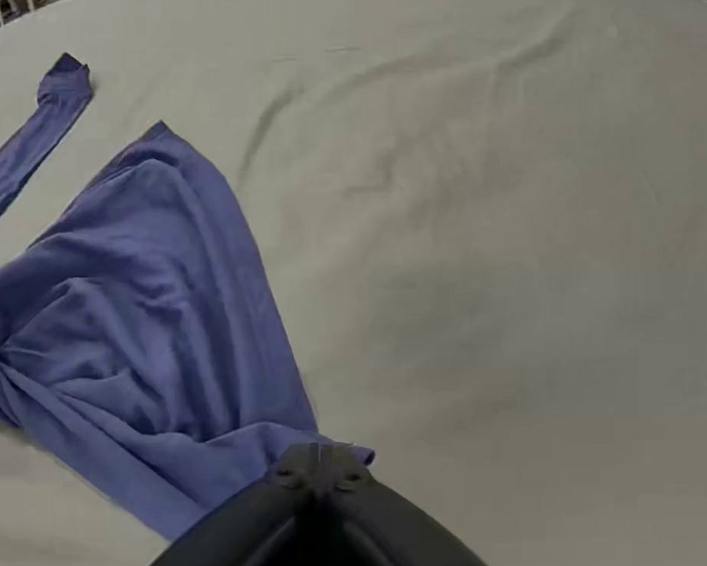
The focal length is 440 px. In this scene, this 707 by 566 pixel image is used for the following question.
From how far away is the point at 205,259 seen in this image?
0.251 meters

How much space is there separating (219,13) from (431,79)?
0.383 meters

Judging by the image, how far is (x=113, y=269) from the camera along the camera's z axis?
9.62 inches

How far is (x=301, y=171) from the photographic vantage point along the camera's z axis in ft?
0.994

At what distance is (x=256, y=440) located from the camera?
160 mm

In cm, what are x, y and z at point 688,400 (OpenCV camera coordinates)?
(17.8, 6.3, 18.4)

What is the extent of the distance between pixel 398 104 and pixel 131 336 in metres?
0.270

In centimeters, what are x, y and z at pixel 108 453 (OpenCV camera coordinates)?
(-11.7, 8.4, 18.0)

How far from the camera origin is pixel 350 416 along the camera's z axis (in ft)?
0.655

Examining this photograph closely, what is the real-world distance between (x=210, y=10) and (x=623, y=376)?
689mm

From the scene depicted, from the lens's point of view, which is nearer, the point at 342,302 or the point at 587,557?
the point at 587,557

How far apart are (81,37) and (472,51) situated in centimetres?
68.3

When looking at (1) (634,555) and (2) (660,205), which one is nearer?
(1) (634,555)

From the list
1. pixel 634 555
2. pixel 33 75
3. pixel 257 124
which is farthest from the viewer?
pixel 33 75

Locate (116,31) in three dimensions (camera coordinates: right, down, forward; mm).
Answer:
(-393, -426, 584)

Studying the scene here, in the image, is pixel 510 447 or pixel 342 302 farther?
pixel 342 302

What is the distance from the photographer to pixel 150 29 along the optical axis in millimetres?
549

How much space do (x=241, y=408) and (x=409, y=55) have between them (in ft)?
1.196

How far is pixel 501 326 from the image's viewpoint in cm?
22.0

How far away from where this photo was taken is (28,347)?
206 millimetres

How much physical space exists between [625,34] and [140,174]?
1.861 feet

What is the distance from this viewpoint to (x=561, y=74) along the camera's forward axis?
1.193ft

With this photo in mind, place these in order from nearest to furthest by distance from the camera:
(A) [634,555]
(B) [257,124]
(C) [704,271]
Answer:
(A) [634,555], (C) [704,271], (B) [257,124]
